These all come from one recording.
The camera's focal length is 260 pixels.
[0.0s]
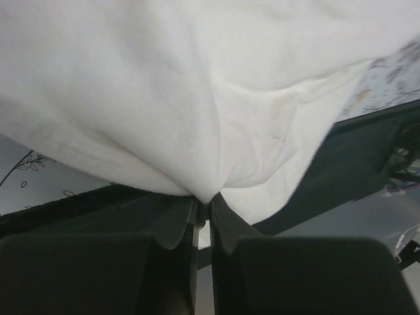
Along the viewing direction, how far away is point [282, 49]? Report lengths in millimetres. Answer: 148 millimeters
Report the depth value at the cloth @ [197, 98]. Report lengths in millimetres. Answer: 141 millimeters
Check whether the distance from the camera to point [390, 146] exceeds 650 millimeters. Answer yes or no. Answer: No
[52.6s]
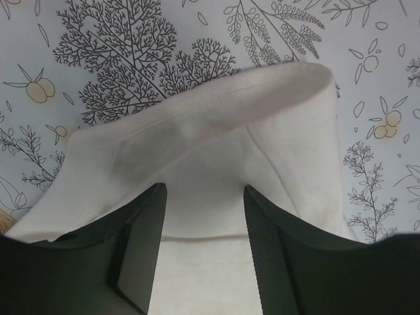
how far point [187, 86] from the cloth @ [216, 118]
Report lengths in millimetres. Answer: 23 millimeters
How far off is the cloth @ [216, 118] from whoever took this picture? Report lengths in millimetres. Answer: 135 millimeters
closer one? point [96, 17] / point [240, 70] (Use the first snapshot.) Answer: Point [96, 17]
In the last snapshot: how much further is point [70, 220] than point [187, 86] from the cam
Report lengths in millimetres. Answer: 26 millimeters
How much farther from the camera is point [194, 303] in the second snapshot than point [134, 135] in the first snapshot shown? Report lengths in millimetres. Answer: 57 millimeters
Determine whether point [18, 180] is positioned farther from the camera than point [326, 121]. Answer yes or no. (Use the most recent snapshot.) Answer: Yes
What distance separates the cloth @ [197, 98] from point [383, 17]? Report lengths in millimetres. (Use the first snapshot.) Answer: 117 millimeters
